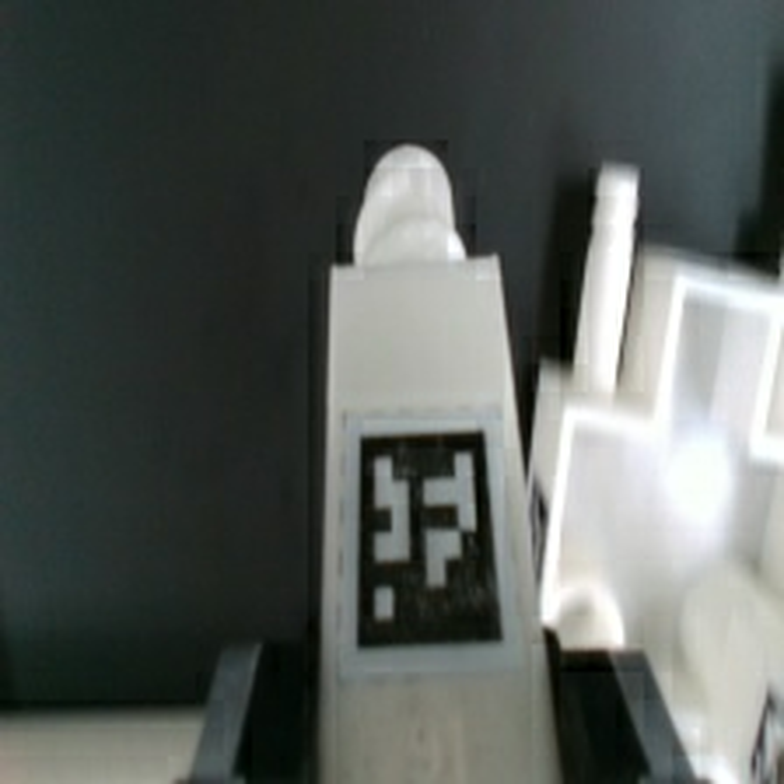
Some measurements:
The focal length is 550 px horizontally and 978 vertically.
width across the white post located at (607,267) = 0.016 m
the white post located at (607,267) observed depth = 0.205 m
